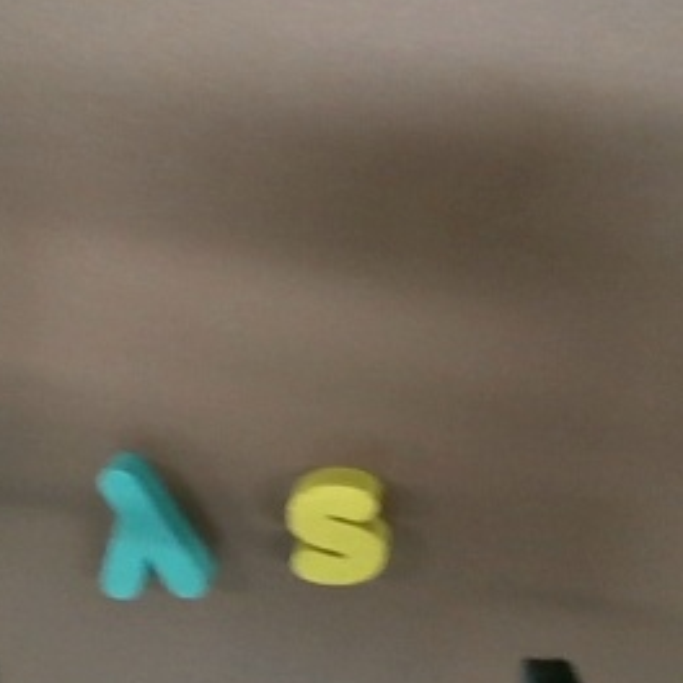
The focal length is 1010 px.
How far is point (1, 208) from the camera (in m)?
0.201
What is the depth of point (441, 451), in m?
0.210
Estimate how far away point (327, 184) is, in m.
0.194
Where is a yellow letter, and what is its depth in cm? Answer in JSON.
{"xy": [332, 513], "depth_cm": 21.0}
